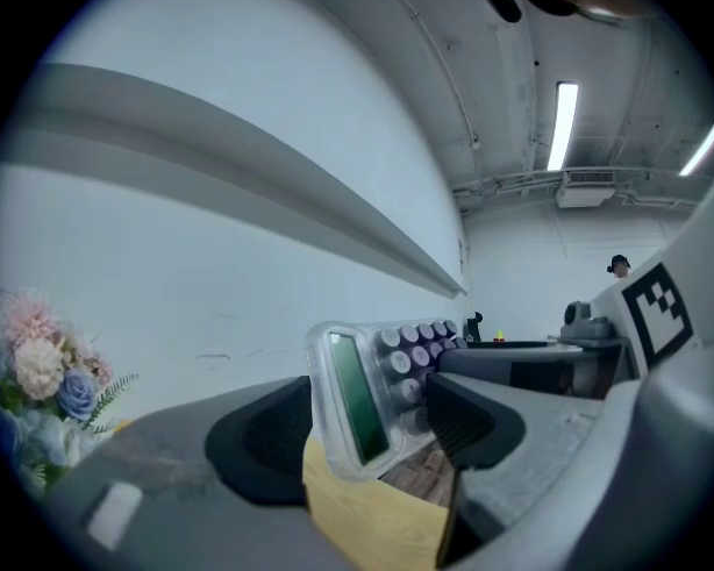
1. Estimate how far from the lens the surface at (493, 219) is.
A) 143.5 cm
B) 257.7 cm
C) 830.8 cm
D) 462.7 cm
B) 257.7 cm
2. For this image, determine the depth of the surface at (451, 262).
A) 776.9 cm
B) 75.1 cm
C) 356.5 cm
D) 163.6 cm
D) 163.6 cm
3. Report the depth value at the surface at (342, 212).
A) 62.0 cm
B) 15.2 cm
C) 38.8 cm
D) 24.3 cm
A) 62.0 cm
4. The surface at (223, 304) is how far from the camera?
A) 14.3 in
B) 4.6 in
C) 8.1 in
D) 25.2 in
A) 14.3 in
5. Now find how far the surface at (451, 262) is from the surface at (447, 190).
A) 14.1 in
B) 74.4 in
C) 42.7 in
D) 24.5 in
C) 42.7 in
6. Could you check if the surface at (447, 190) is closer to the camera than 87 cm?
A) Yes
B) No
B) No
